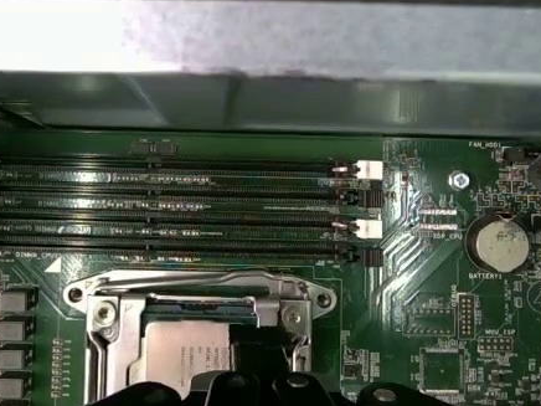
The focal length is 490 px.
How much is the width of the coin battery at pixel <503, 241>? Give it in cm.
Approximately 2.4cm.
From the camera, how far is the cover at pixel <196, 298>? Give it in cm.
Approximately 17.9cm.
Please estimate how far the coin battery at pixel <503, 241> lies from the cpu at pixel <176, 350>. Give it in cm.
Approximately 12.8cm.
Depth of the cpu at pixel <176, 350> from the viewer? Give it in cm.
Approximately 17.8cm.
